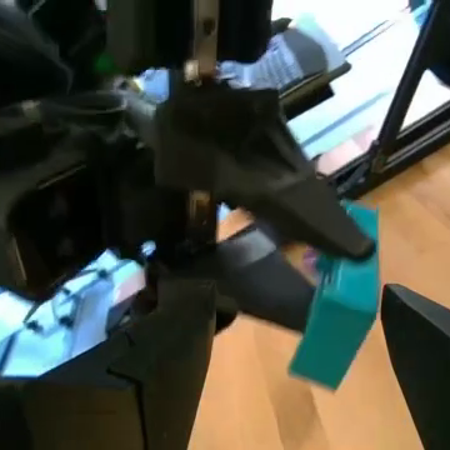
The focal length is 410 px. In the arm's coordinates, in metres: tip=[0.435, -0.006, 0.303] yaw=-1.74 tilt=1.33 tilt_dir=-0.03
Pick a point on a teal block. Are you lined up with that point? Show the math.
Teal block: at (344, 310)
Going straight down, the gripper lands at: (311, 318)
Offset right in the image: about 0.010 m
Offset up in the image: about -0.003 m
Image right, in the arm's axes = (cos(yaw), sin(yaw)) = (cos(-1.74), sin(-1.74)) = (-0.168, -0.986)
Image up, in the arm's axes = (-sin(yaw), cos(yaw)) = (0.986, -0.168)
Move = offset right * image right + offset up * image up = 0.010 * (-0.168, -0.986) + (-0.003) * (0.986, -0.168) = (-0.005, -0.009) m
Goal = tip + move = (0.435, -0.006) + (-0.005, -0.009) = (0.430, -0.015) m
Length of the move = sqrt((-0.005)^2 + (-0.009)^2) = 0.010 m
Lined up (within 0.02 m)? 0.010 < 0.02, so yes
